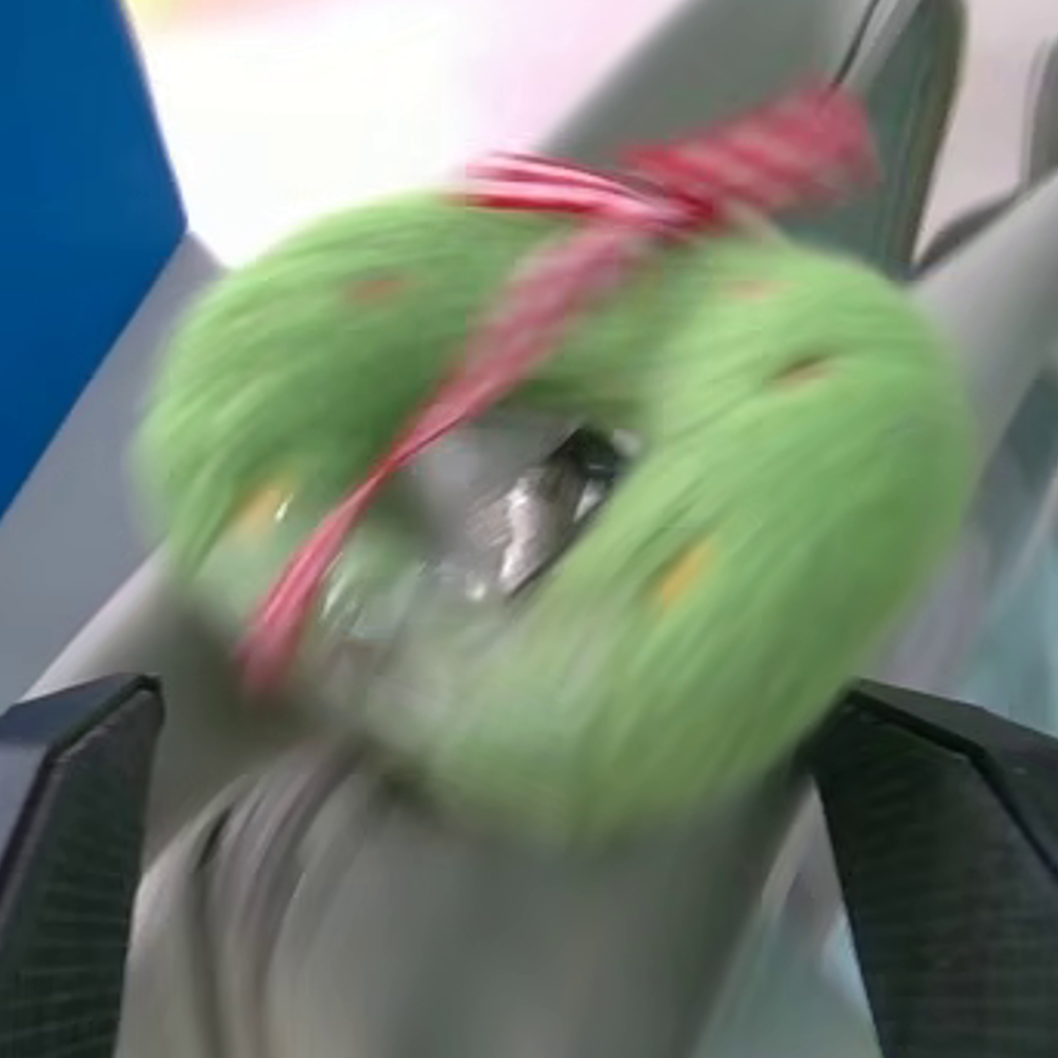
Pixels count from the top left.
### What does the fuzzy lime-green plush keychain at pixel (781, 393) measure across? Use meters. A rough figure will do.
Somewhere near 0.06 meters.

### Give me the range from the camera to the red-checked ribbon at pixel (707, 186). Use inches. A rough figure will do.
The red-checked ribbon at pixel (707, 186) sits about 4 inches away.

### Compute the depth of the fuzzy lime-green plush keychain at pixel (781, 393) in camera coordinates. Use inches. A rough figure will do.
3 inches.

